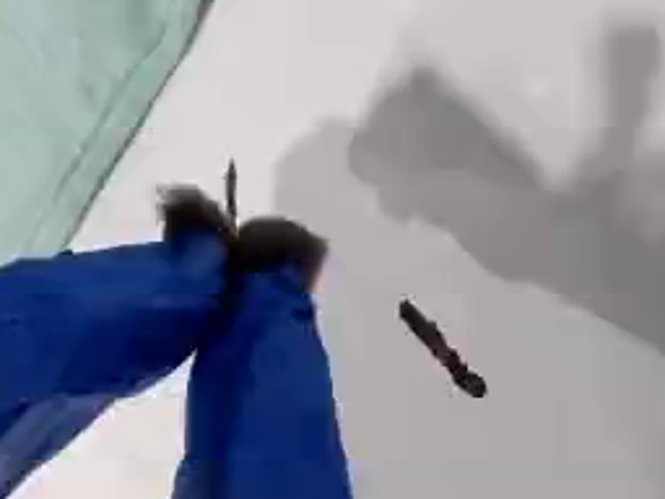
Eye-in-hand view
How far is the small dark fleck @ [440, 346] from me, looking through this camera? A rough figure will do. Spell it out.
One hundred eighty-nine millimetres
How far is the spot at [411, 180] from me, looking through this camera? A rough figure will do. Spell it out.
One hundred eighty-nine millimetres
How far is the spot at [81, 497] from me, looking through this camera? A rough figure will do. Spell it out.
Two hundred forty-seven millimetres
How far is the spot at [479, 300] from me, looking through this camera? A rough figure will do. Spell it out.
One hundred eighty-four millimetres
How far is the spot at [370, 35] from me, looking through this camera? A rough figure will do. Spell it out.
One hundred ninety-three millimetres
